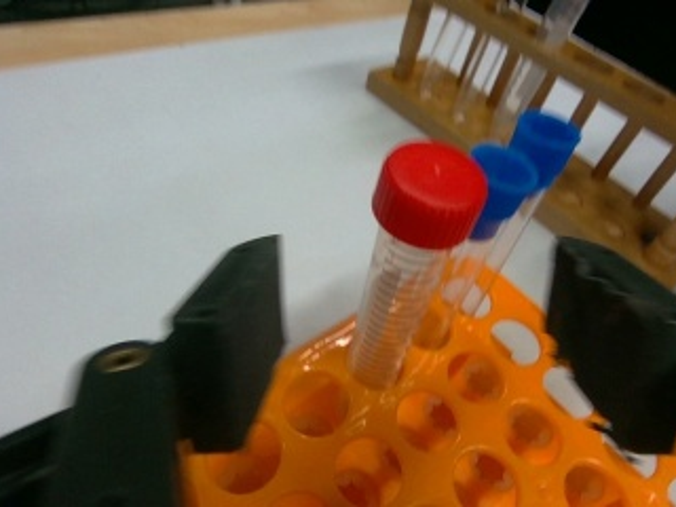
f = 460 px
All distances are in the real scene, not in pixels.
What's the length of the vector from the point at <489, 193> to the point at <598, 402>?
about 1.8 inches
Depth of the red-capped tube located at <406, 267> from the viewer?
about 3.6 inches
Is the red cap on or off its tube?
The red cap is on the tube.
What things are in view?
There is a red-capped tube, two blue-topped tubes, an orange rack with holes, a wooden rack holding clear tubes, and black gripper fingers.
Between the red-capped tube located at <406, 267> and the point at <123, 273>, how far is it?
about 6.1 inches
Depth-wise, which is further back, the point at <489, 193> or the point at <550, 43>?
the point at <550, 43>
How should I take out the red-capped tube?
Grip it gently and lift along its length.
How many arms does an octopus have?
An octopus has eight arms.
